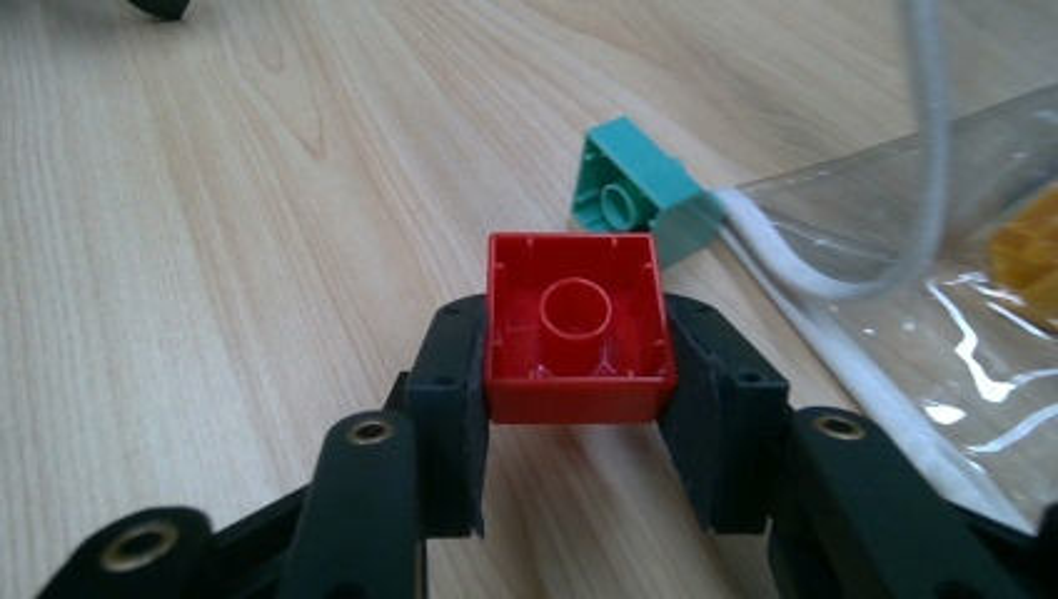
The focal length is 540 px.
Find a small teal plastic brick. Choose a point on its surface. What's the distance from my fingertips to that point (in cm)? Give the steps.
Where the fingertips would meet: at (571, 331), depth ≈ 11.2 cm
Small teal plastic brick: at (637, 193), depth ≈ 13.8 cm
Ahead = object depth − fingertip depth = 13.8 − 11.2 = 2.6 cm
Right of the fingertips ≈ 1.9 cm
Down from the fingertips ≈ -3.4 cm
Total distance = √(ahead² + right² + down²) = √(2.6² + 1.9² + (-3.4)²) = 4.7 cm
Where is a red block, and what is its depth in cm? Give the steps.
Location: (577, 353)
Edges: (580, 235), (580, 423)
Size in the image = 423 − 235 = 188 px
True size ≈ 3.3 cm
Depth = focal length × true size ÷ size in the image = 540 × 3.3 ÷ 188 = 9.5 cm
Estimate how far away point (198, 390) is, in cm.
12.8
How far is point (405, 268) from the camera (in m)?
0.15
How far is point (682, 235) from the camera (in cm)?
14.6
